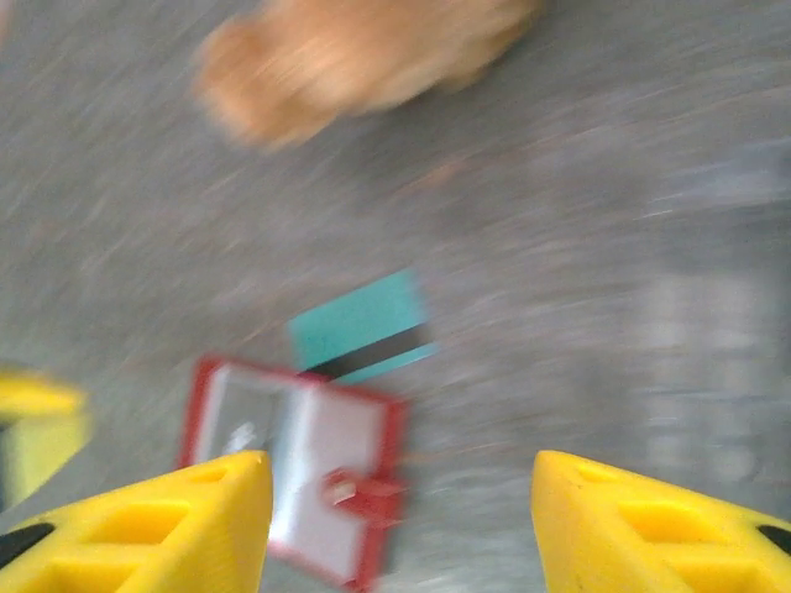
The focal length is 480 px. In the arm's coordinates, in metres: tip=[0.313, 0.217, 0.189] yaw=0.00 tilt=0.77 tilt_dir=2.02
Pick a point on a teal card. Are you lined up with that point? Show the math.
Teal card: at (365, 328)
Spot straight below the gripper: (532, 428)
Error right in the image ≈ -0.095 m
Error up in the image ≈ 0.058 m
Image right, in the arm's axes = (cos(yaw), sin(yaw)) = (cos(0.00), sin(0.00)) = (1.000, 0.000)
Image up, in the arm's axes = (-sin(yaw), cos(yaw)) = (0.000, 1.000)
Move = error right · image right + error up · image up = -0.095 · (1.000, 0.000) + 0.058 · (0.000, 1.000) = (-0.095, 0.058) m
Target = tip + move = (0.313, 0.217) + (-0.095, 0.058) = (0.218, 0.275) m
Length of the move = √((-0.095)² + 0.058²) = 0.111 m
Lined up (within 0.02 m)? 0.111 ≥ 0.02, so no
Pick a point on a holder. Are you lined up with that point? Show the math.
Holder: at (297, 482)
Spot straight below the gripper: (532, 428)
Error right in the image ≈ -0.134 m
Error up in the image ≈ -0.032 m
Image right, in the arm's axes = (cos(yaw), sin(yaw)) = (cos(0.00), sin(0.00)) = (1.000, 0.000)
Image up, in the arm's axes = (-sin(yaw), cos(yaw)) = (0.000, 1.000)
Move = error right · image right + error up · image up = -0.134 · (1.000, 0.000) + (-0.032) · (0.000, 1.000) = (-0.134, -0.032) m
Target = tip + move = (0.313, 0.217) + (-0.134, -0.032) = (0.179, 0.185) m
Length of the move = √((-0.134)² + (-0.032)²) = 0.138 m
Lined up (within 0.02 m)? 0.138 ≥ 0.02, so no
